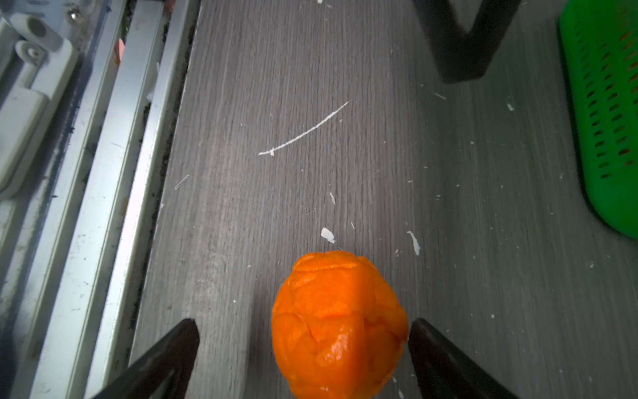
### How far is the orange from where the picture was taken?
3.4 inches.

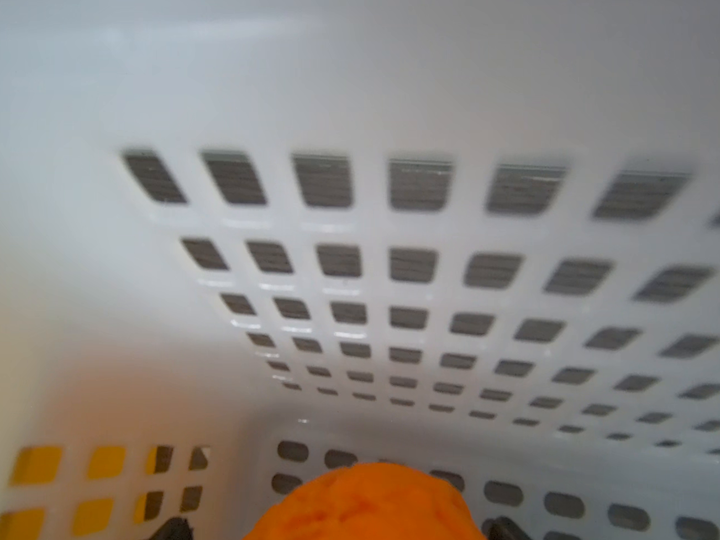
### How far is the white perforated basket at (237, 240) from where the picture was taken?
2.1 inches.

